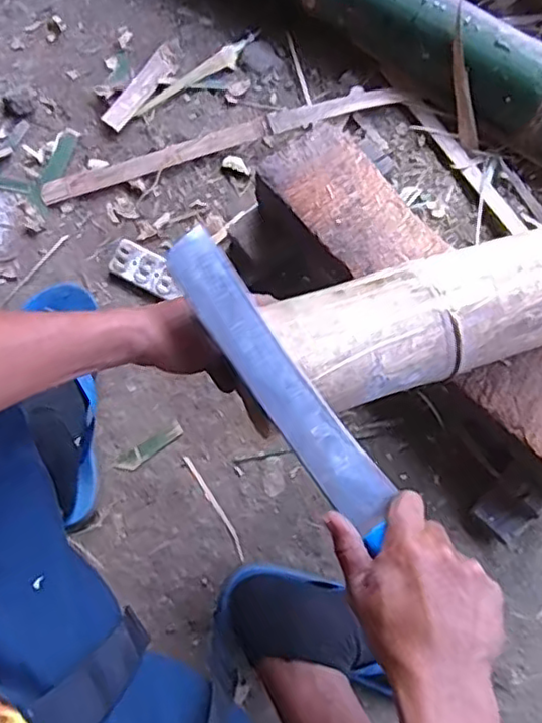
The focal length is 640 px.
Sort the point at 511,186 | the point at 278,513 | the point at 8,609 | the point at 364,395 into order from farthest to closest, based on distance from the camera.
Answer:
the point at 511,186, the point at 278,513, the point at 364,395, the point at 8,609

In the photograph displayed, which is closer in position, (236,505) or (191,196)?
(236,505)

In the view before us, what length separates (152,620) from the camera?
67.6 centimetres

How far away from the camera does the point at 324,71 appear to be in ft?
2.780

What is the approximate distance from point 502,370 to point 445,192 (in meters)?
0.271

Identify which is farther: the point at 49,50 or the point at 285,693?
the point at 49,50

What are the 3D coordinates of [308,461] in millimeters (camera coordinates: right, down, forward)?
(26, 68, 448)

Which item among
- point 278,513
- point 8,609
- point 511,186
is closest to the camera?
point 8,609

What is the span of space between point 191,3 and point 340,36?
215 mm

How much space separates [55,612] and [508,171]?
27.16 inches

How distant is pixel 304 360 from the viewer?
1.546 feet

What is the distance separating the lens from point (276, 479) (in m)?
0.703

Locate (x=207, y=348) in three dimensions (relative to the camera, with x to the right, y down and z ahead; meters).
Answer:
(-0.050, -0.011, 0.505)

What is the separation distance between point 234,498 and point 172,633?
15.0cm

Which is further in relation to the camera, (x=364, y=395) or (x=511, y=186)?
(x=511, y=186)

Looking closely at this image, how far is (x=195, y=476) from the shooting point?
28.17 inches

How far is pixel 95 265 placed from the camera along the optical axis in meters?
0.776

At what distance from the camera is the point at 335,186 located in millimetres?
655

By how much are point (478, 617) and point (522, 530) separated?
28.1 centimetres

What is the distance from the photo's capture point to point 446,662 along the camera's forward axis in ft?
1.302

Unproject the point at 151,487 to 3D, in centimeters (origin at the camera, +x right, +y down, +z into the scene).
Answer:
(-13.3, 13.8, 71.6)

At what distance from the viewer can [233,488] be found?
0.707m

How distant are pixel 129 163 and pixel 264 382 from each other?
1.517 feet
